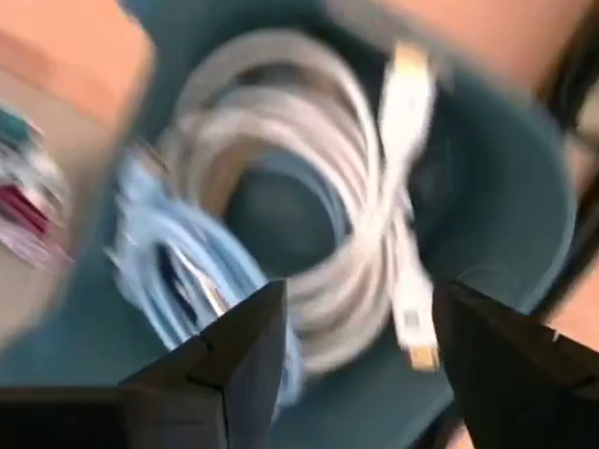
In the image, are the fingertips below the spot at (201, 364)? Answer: No.
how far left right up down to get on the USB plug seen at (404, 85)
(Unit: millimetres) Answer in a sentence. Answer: The move is 23mm to the right and 46mm up.
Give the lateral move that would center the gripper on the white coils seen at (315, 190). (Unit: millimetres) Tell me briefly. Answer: From here, 12mm to the left.
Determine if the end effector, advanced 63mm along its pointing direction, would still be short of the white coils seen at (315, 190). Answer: yes
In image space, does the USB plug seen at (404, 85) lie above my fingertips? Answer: Yes.
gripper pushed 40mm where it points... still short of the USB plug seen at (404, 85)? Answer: yes
